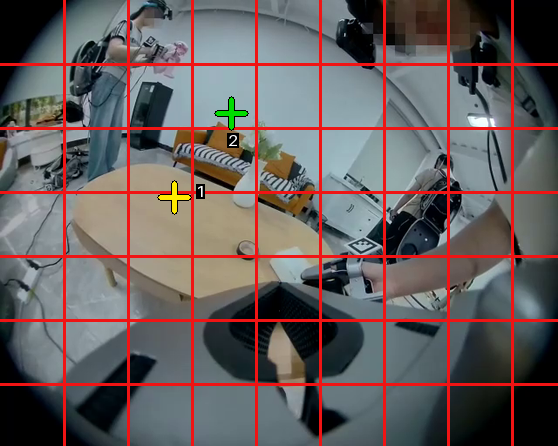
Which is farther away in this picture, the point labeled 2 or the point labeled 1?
The point labeled 2
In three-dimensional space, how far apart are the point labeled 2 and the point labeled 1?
183.6 centimetres
